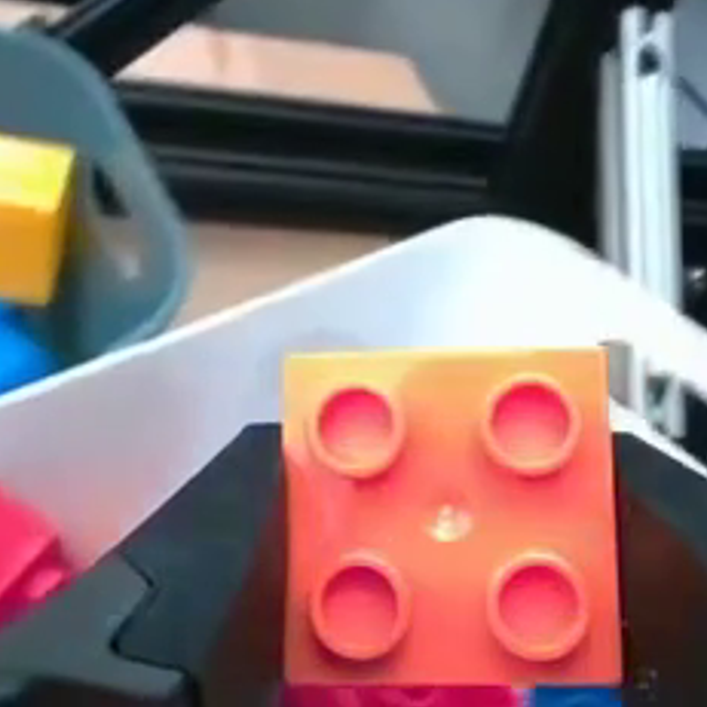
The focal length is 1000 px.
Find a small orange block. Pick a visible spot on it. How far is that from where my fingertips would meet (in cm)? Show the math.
Where the fingertips would meet: pixel (440, 492), depth ~ 11.0 cm
Small orange block: pixel (451, 524), depth ~ 9.5 cm
Ahead = object depth - fingertip depth = 9.5 - 11.0 = -1.5 cm
Right of the fingertips ~ 0.0 cm
Down from the fingertips ~ 0.1 cm
Straight-line distance = sqrt(ahead**2 + right**2 + down**2) = sqrt((-1.5)**2 + 0.0**2 + 0.1**2) = 1.5 cm
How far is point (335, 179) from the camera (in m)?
0.384
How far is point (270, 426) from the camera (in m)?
0.106
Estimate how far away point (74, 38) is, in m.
0.312
